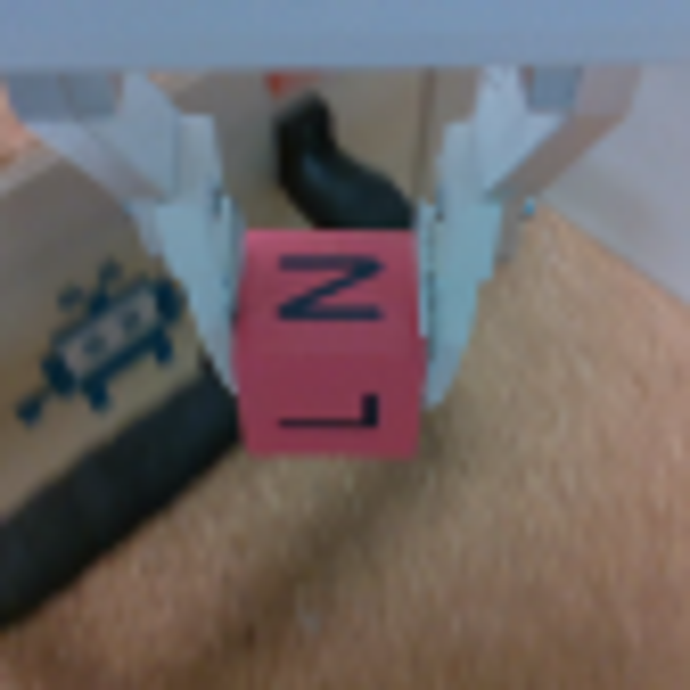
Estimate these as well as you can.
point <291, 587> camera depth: 394mm
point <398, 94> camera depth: 377mm
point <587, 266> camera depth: 481mm
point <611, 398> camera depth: 442mm
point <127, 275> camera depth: 303mm
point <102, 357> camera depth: 322mm
